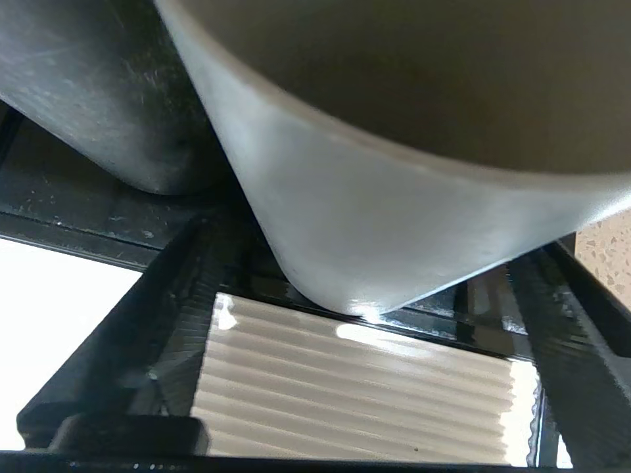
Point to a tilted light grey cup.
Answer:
(370,198)

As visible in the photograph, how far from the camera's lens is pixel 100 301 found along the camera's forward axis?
14.1 cm

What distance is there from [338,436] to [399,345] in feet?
0.113

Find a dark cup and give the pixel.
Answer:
(94, 98)

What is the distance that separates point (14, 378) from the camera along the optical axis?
0.136 metres

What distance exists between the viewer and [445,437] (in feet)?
0.433

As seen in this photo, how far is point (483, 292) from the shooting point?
5.60 inches

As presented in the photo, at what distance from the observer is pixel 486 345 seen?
0.138 meters

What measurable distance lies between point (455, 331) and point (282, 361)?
0.057 m

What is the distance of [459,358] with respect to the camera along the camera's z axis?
0.449ft

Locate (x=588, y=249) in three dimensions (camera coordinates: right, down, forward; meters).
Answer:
(0.139, 0.007, 0.212)

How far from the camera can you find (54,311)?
0.140 meters

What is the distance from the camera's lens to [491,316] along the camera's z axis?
14.1 cm

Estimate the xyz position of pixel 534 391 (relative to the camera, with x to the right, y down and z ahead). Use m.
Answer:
(0.071, 0.050, 0.134)

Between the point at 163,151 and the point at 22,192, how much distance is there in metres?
0.070

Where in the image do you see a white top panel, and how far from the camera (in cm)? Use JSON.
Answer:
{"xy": [357, 387], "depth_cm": 13.6}

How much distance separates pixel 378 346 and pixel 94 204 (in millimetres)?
110
